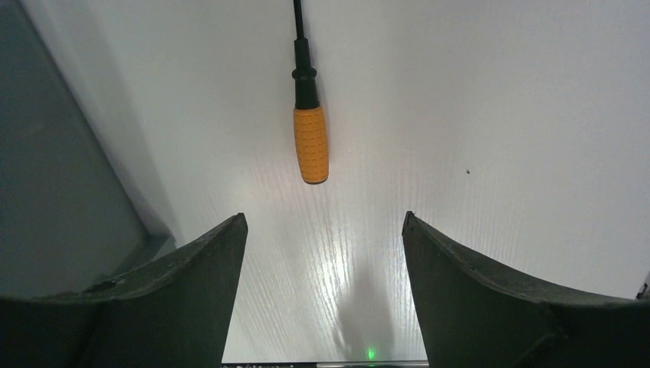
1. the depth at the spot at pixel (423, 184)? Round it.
10 inches
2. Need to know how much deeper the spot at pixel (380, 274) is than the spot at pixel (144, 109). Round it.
3 inches
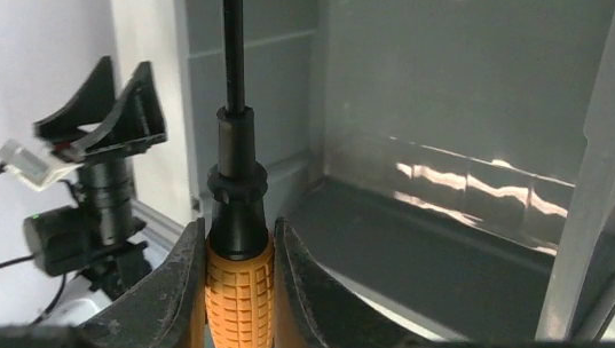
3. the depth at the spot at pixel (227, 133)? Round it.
5 inches
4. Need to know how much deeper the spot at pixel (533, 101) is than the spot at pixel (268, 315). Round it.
9 inches
